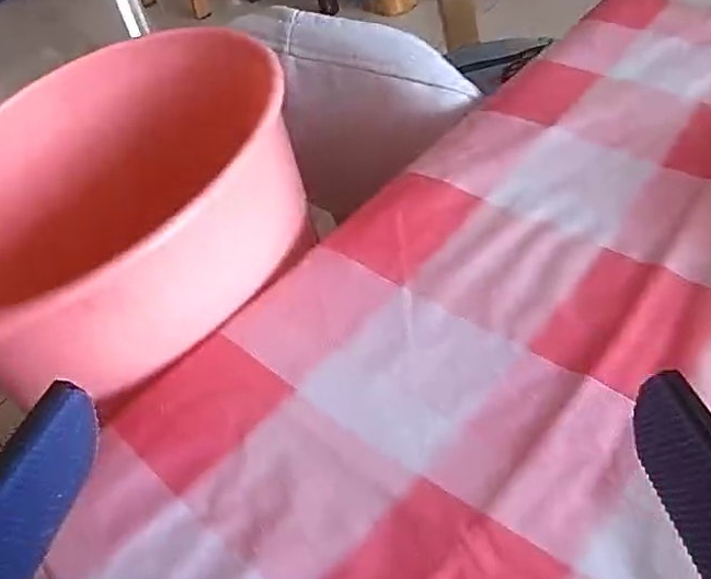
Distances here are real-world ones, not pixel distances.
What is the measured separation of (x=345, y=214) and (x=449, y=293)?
198 millimetres

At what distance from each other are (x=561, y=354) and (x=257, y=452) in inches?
4.18

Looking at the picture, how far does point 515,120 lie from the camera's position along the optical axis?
310mm

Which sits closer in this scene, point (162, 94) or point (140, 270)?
point (140, 270)

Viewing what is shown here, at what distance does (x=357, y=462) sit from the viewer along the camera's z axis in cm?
21.0

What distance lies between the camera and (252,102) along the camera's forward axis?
0.320m

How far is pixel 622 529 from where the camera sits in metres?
0.173

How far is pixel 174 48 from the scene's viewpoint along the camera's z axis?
34.3 centimetres

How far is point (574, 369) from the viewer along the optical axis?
0.214 metres

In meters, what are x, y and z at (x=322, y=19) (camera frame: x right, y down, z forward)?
(-0.021, -0.164, 0.386)

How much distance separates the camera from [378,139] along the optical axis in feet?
1.234

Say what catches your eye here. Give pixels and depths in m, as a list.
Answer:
- red-and-white checked cloth (483, 356): 0.226 m

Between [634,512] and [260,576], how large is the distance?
0.363ft

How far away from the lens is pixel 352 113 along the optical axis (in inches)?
15.10

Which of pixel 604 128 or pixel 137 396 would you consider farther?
pixel 604 128

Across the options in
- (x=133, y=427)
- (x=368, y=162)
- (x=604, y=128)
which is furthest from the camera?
(x=368, y=162)

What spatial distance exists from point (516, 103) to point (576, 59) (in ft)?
0.177

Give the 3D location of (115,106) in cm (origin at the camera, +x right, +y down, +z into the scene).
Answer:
(-14.2, -10.4, 36.7)
